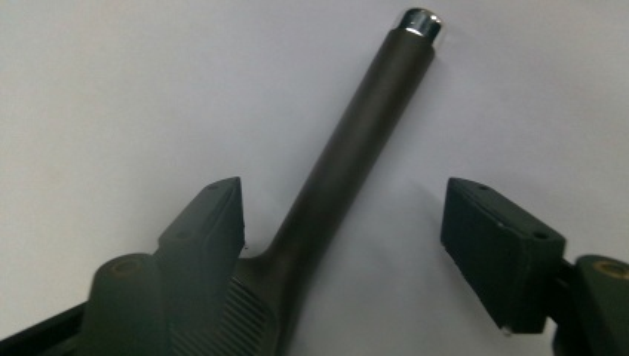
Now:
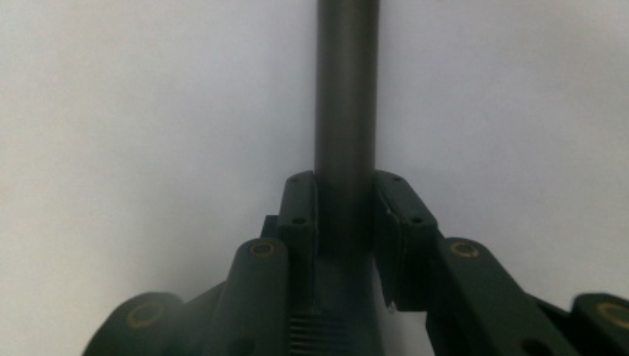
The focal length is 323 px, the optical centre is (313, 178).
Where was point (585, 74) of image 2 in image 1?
[554, 137]
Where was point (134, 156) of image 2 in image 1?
[163, 163]
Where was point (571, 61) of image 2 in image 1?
[542, 124]
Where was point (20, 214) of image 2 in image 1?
[61, 200]
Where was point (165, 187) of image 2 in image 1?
[183, 192]
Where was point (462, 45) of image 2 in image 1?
[448, 101]
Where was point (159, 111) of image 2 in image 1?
[190, 129]
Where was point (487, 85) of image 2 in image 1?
[468, 136]
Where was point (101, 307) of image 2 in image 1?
hidden
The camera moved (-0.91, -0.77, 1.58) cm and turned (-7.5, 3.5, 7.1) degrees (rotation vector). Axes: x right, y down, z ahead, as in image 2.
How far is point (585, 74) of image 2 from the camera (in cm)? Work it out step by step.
Match in image 1: (554, 137)
Lens distortion: small
Corrected for the turn = (554, 137) rotated by (7.5, -3.5, -7.1) degrees = (522, 68)
Disparity in x = 522 − 585 = -63 px
Pixels from centre = 522 − 313 = 209 px
Depth = (focal length × move right − pixels from centre × move ahead) ÷ disparity = (323 × (-0.91) − 209 × 1.58) ÷ (-63) = (-293.93 − 330.22) ÷ (-63) = -624.15 ÷ (-63) = 9.9 cm
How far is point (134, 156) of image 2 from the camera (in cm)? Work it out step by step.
Match in image 1: (163, 163)
Lens distortion: small
Corrected for the turn = (163, 163) rotated by (7.5, -3.5, -7.1) degrees = (133, 140)
Disparity in y = 140 − 156 = -16 px
Pixels from centre = 140 − 178 = -38 px
Depth = (focal length × move down − pixels from centre × move ahead) ÷ disparity = (323 × (-0.77) − (-38) × 1.58) ÷ (-16) = (-248.71 − (-60.04)) ÷ (-16) = -188.67 ÷ (-16) = 11.8 cm
